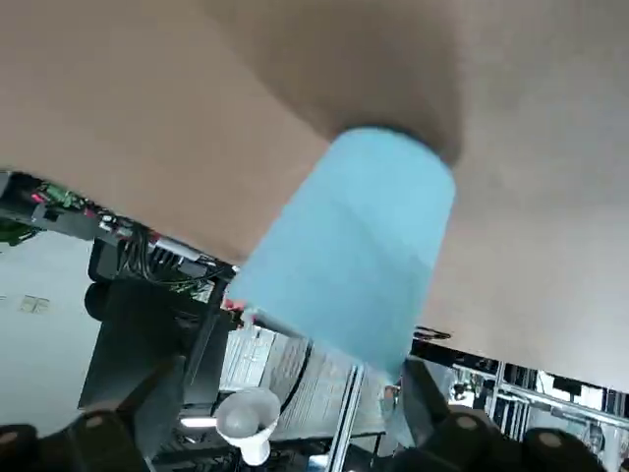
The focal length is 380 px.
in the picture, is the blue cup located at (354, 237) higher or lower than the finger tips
Higher
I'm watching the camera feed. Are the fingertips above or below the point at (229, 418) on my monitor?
Above
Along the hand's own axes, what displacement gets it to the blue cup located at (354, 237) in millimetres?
Right 21 mm, then up 55 mm, then back 20 mm
